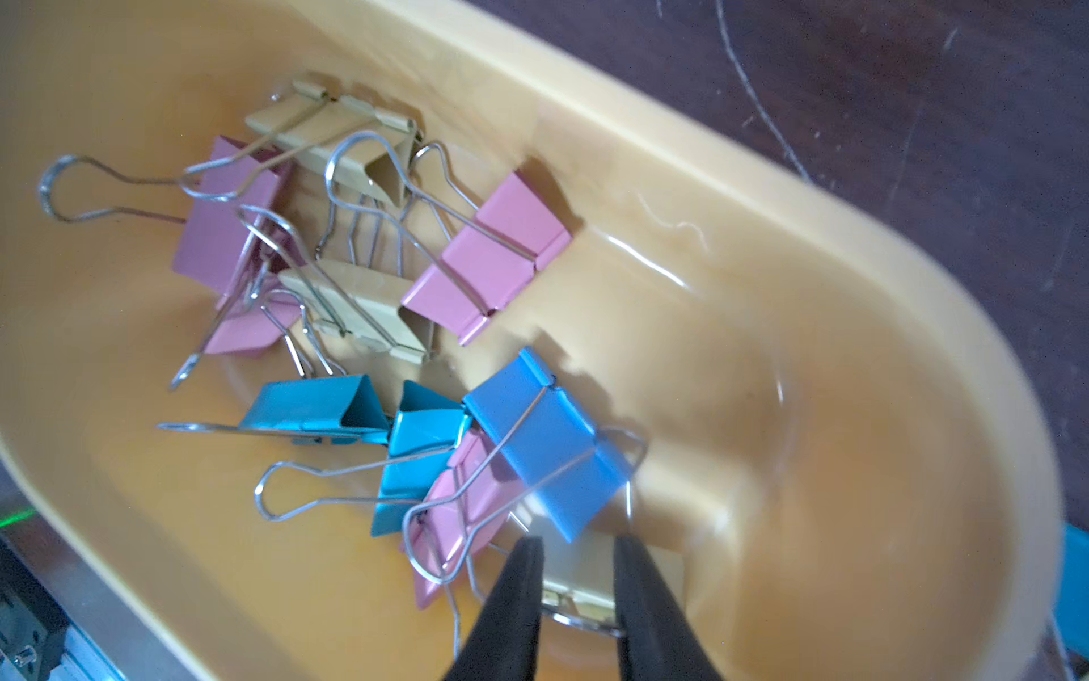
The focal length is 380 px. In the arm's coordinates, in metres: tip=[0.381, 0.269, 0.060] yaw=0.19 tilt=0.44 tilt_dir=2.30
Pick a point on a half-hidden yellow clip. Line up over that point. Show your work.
Half-hidden yellow clip: at (580, 575)
Where the gripper would land: (582, 512)
Gap right in the picture ≈ 0.000 m
Gap up in the picture ≈ -0.017 m
Picture right, in the arm's axes = (cos(yaw), sin(yaw)) = (cos(0.19), sin(0.19)) = (0.982, 0.189)
Picture up, in the arm's axes = (-sin(yaw), cos(yaw)) = (-0.189, 0.982)
Move = gap right × picture right + gap up × picture up = 0.000 × (0.982, 0.189) + (-0.017) × (-0.189, 0.982) = (0.003, -0.017) m
Target = tip + move = (0.381, 0.269) + (0.003, -0.017) = (0.384, 0.252) m
Length of the move = √(0.003² + (-0.017)²) = 0.017 m
Lined up to begin with (within 0.02 m)? 0.017 < 0.02, so yes
